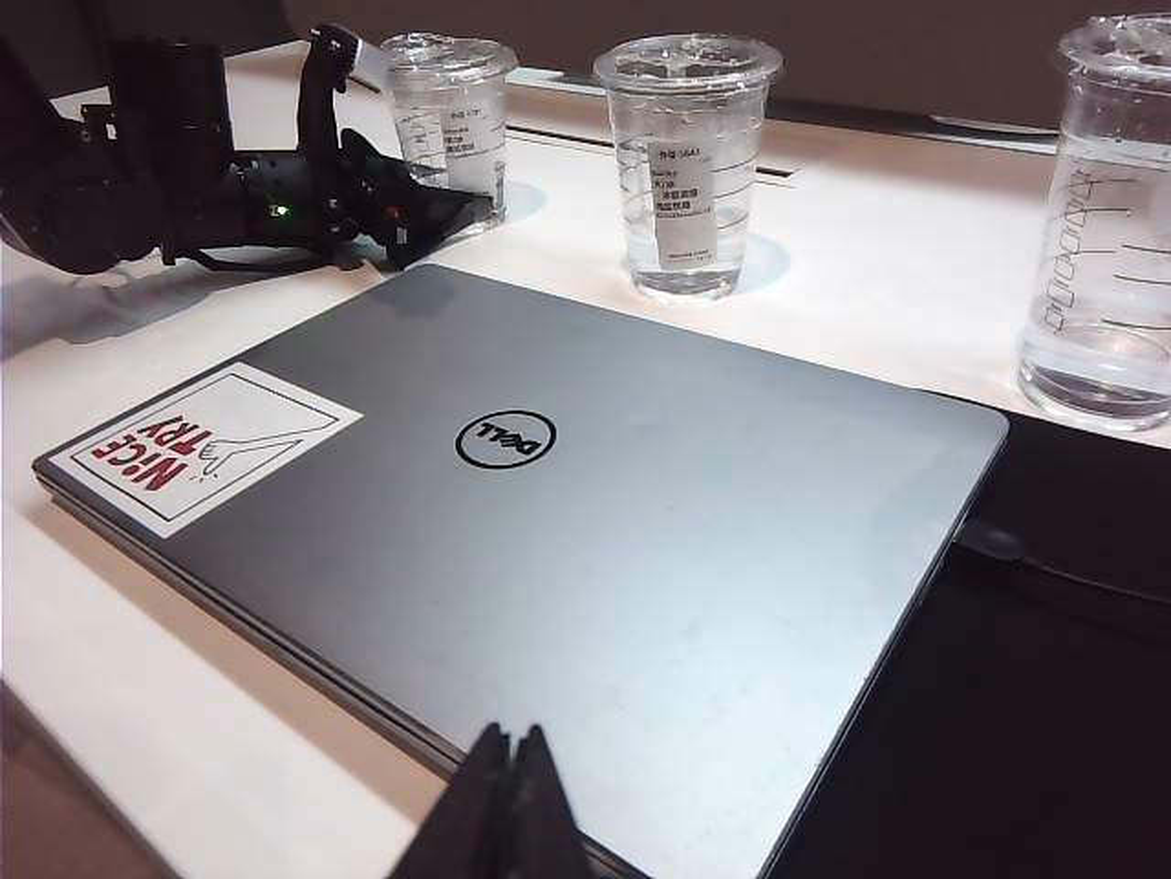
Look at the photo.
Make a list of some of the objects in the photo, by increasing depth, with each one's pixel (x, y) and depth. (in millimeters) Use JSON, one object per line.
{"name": "black mat", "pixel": [1018, 726], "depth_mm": 234}
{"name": "silver Dell laptop", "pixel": [451, 502], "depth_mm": 299}
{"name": "clear plastic cup", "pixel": [1096, 336], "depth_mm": 335}
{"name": "clear plastic cup", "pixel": [687, 110], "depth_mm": 401}
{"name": "clear plastic cup", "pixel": [447, 94], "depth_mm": 508}

